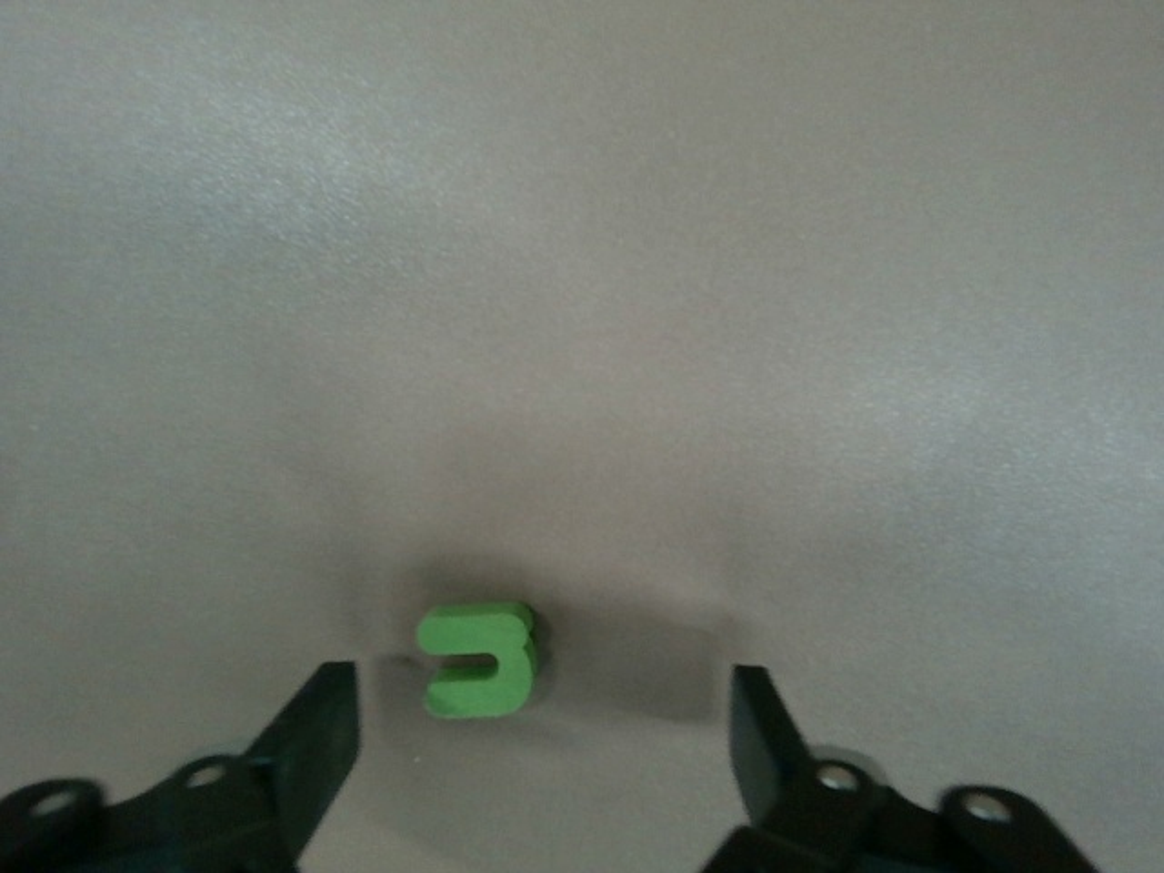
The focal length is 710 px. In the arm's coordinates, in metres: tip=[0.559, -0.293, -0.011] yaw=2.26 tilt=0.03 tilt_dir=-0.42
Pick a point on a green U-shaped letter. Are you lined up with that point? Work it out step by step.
Green U-shaped letter: pixel (515, 673)
Going straight down, the gripper lands at: (543, 710)
Gap right in the image ≈ -0.005 m
Gap up in the image ≈ 0.014 m
Image right, in the arm's axes = (cos(yaw), sin(yaw)) = (cos(2.26), sin(2.26)) = (-0.636, 0.772)
Image up, in the arm's axes = (-sin(yaw), cos(yaw)) = (-0.772, -0.636)
Move = gap right · image right + gap up · image up = -0.005 · (-0.636, 0.772) + 0.014 · (-0.772, -0.636) = (-0.008, -0.013) m
Target = tip + move = (0.559, -0.293) + (-0.008, -0.013) = (0.551, -0.306) m
Distance to move = √((-0.008)² + (-0.013)²) = 0.015 m
Lined up (within 0.02 m)? 0.015 < 0.02, so yes
